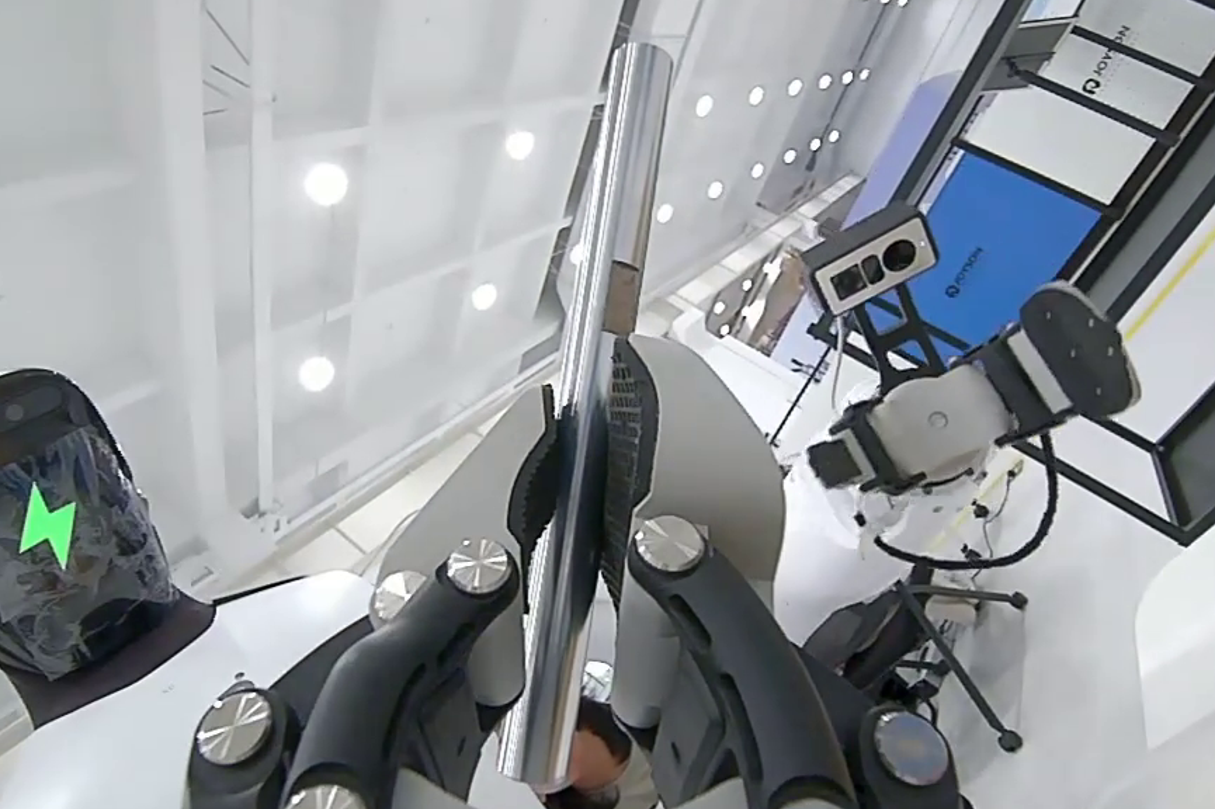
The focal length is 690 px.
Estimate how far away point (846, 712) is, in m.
0.077
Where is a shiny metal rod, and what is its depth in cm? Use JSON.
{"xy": [620, 191], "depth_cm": 12.6}
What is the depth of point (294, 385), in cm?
411.7
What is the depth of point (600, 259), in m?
0.125
